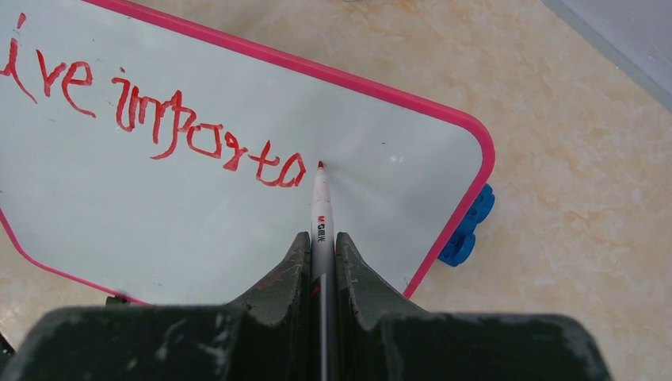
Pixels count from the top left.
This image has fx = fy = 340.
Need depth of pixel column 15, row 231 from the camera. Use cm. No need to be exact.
Around 31 centimetres.
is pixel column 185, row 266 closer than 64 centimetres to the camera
Yes
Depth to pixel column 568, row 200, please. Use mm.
Roughly 387 millimetres.
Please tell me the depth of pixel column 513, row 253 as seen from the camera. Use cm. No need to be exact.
It's 38 centimetres away.
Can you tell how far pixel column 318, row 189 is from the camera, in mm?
168 millimetres.
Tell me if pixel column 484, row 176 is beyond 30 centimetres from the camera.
No
